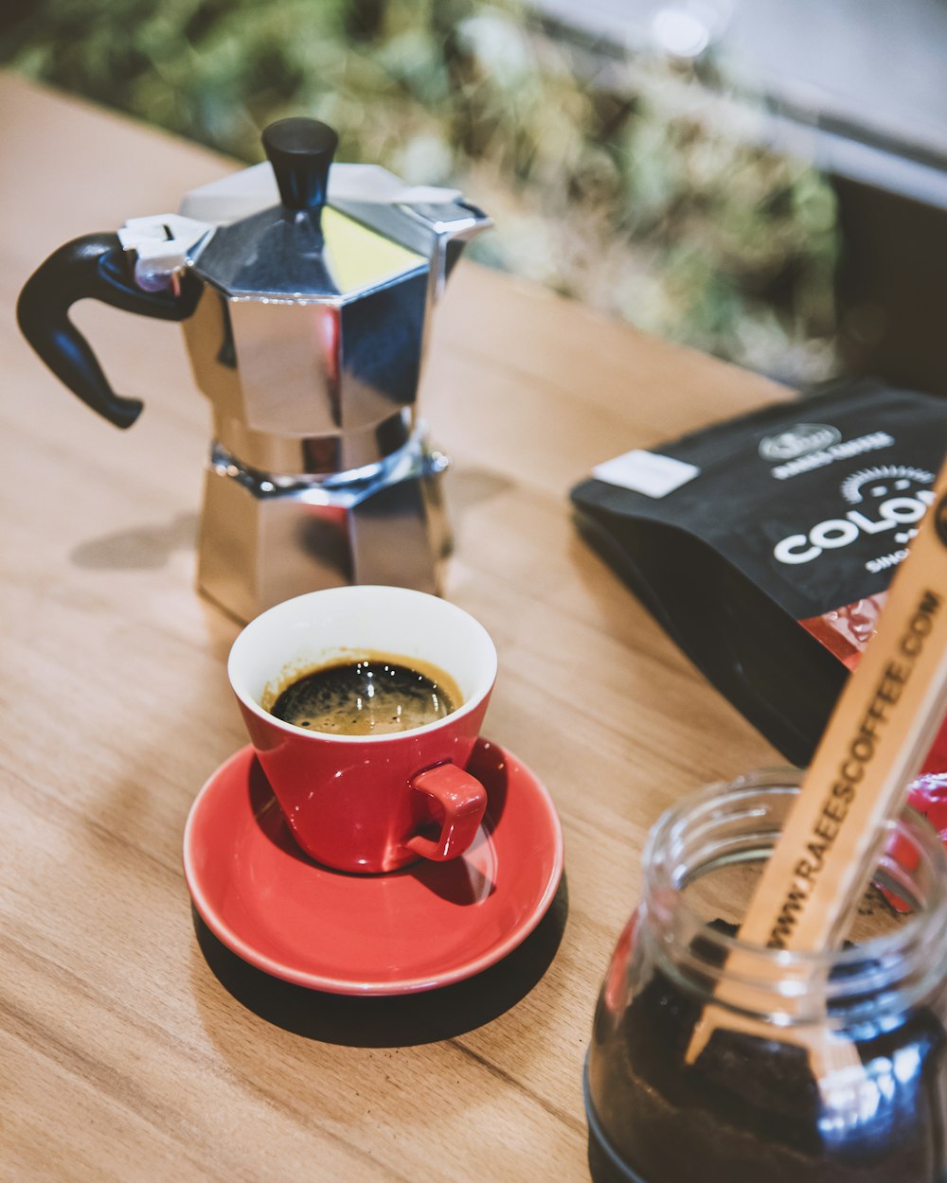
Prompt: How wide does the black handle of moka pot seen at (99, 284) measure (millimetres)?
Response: About 60 mm.

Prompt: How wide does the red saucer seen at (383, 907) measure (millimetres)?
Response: About 113 mm.

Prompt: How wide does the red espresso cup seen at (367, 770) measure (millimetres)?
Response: About 74 mm.

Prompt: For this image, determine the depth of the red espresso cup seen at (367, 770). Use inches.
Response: About 23.0 in.

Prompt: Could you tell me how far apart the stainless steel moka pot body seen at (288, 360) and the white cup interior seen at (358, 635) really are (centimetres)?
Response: About 9.8 cm.

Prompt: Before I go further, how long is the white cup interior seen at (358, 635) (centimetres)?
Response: About 8.3 cm.

